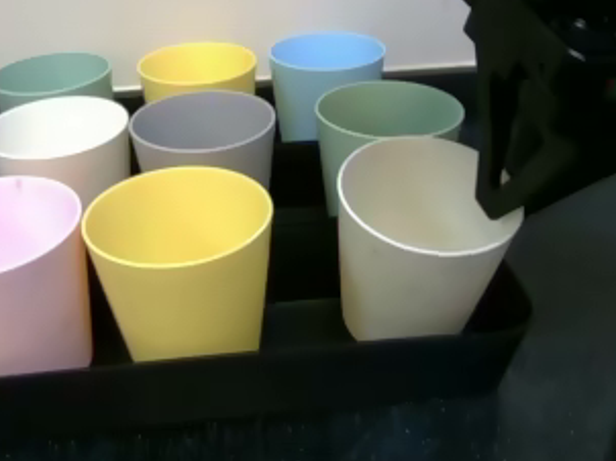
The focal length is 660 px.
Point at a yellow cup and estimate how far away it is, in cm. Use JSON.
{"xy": [178, 221], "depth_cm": 29.8}
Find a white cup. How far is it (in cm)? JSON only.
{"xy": [427, 200], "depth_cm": 28.9}
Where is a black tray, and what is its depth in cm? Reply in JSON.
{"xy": [313, 370], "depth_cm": 26.5}
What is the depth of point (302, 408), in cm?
28.0
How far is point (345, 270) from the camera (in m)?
0.277
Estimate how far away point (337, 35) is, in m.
0.440
